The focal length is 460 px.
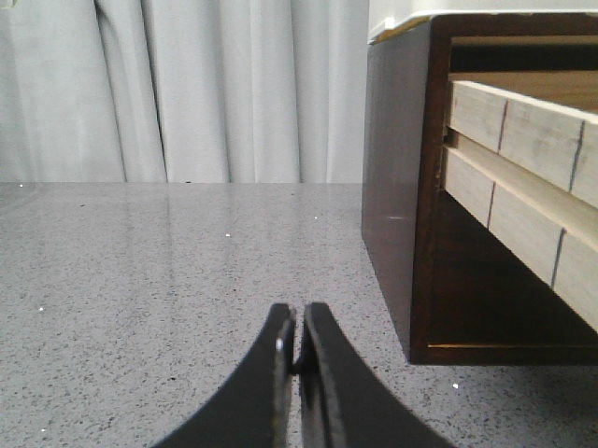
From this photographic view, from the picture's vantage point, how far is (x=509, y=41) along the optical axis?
255 millimetres

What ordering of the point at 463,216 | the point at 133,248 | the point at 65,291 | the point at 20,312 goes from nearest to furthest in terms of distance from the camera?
the point at 463,216, the point at 20,312, the point at 65,291, the point at 133,248

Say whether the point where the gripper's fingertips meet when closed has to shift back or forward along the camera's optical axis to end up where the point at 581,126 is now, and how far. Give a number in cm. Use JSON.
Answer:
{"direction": "forward", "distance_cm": 3.1}

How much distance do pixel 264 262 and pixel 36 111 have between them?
0.541 metres

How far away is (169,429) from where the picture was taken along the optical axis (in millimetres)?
246

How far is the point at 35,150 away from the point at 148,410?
0.668m

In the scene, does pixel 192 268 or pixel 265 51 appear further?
pixel 265 51

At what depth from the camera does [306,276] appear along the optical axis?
0.428 m

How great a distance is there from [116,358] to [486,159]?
0.259 meters

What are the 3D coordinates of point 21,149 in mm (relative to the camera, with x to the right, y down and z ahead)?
(-469, -94, 784)

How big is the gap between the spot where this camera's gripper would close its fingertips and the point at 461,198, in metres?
0.159

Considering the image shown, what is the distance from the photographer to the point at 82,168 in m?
0.788

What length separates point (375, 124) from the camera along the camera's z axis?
43.2 cm

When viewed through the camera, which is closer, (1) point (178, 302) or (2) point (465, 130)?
(2) point (465, 130)

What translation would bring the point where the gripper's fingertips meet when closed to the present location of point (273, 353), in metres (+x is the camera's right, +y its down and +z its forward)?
(-0.005, -0.005, -0.030)

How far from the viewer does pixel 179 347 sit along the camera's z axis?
320 millimetres

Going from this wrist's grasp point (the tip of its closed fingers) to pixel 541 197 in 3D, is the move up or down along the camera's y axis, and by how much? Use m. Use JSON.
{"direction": "up", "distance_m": 0.036}

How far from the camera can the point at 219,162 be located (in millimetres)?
784

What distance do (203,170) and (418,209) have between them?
1.871ft

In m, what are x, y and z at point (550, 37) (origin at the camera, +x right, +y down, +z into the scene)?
(0.133, -0.089, 0.247)

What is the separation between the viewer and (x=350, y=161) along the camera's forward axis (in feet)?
2.549

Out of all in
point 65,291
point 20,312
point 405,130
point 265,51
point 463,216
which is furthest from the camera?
point 265,51

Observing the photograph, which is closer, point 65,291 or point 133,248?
point 65,291

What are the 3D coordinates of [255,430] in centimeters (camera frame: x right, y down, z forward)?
(-0.6, 3.1, 6.4)

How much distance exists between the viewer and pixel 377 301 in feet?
1.248

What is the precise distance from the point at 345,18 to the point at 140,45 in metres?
0.321

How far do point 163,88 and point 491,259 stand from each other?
2.016ft
